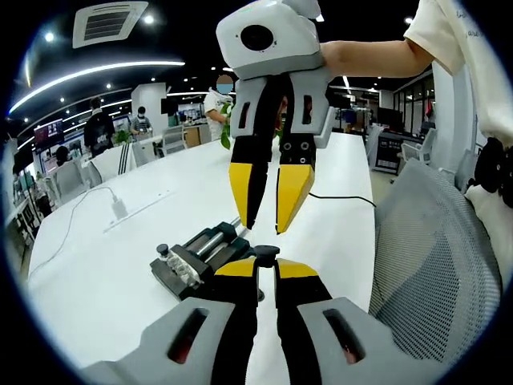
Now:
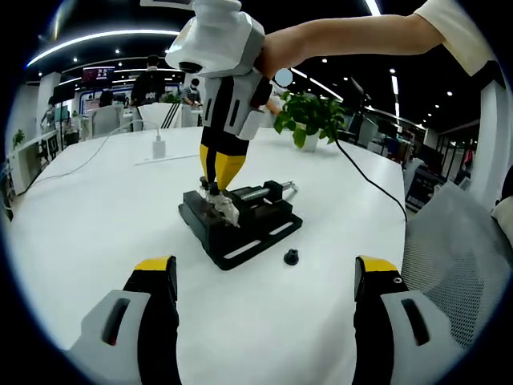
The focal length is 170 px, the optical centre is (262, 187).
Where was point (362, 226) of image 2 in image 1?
[326, 233]
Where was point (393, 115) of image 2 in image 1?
[343, 86]
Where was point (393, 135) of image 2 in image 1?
[348, 105]
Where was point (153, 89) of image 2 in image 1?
[103, 131]
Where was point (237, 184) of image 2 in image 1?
[196, 226]
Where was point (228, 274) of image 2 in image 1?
hidden
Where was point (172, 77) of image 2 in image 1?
[120, 109]
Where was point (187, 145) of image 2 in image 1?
[144, 191]
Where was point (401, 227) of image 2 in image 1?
[370, 216]
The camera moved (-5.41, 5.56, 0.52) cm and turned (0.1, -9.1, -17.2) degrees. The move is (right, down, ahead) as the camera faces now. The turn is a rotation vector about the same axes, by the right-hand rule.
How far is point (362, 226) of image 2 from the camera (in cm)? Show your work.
Match in image 1: (326, 233)
Lens distortion: too large to triangulate
Depth by eye ≈ 28.1 cm
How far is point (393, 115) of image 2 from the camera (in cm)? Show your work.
Match in image 1: (343, 86)
Lens distortion: too large to triangulate
Depth by eye ≈ 405.9 cm
